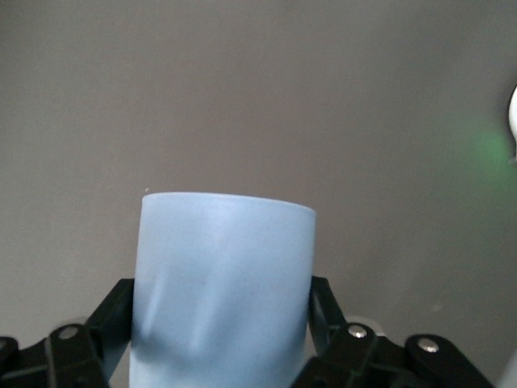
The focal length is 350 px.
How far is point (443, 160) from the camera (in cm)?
53.2
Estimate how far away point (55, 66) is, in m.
0.51
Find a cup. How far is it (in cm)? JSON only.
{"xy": [224, 260], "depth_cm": 11.3}
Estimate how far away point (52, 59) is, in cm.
50.7
